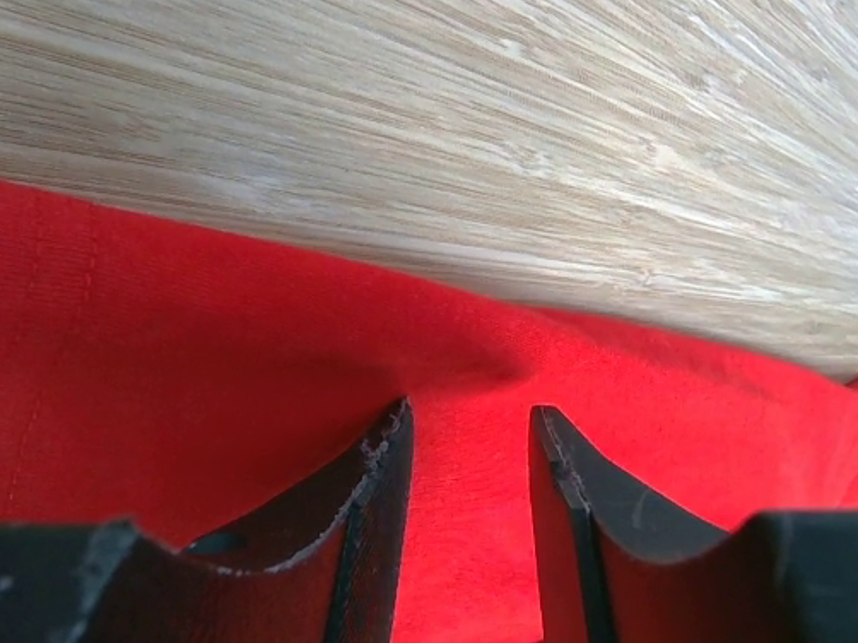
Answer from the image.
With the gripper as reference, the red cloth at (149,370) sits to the left.
